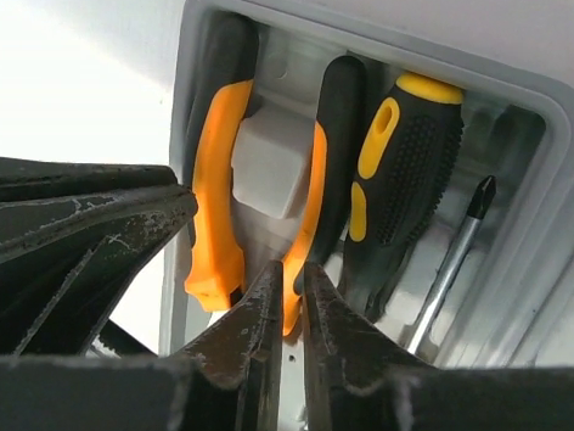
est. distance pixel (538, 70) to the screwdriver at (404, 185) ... 5 cm
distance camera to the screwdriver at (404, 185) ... 13 cm
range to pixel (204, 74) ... 15 cm
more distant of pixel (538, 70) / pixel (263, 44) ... Pixel (263, 44)
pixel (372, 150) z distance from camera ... 13 cm
